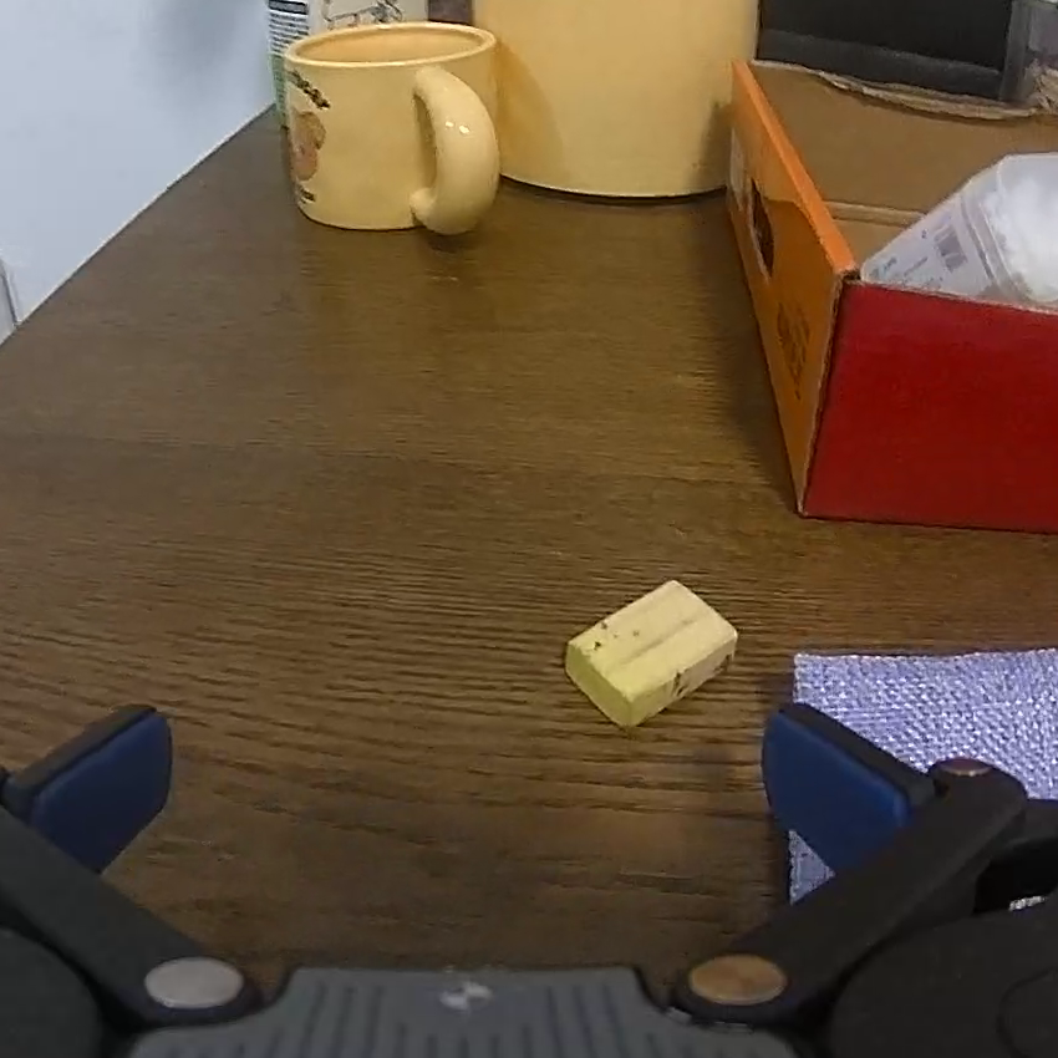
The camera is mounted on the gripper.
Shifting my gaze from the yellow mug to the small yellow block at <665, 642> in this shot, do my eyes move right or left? right
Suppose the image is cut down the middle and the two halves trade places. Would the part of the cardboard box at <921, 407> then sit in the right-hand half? no
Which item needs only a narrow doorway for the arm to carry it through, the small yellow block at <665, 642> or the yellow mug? the small yellow block
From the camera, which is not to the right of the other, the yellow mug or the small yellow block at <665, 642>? the yellow mug
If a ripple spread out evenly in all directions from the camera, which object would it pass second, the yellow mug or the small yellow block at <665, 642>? the yellow mug
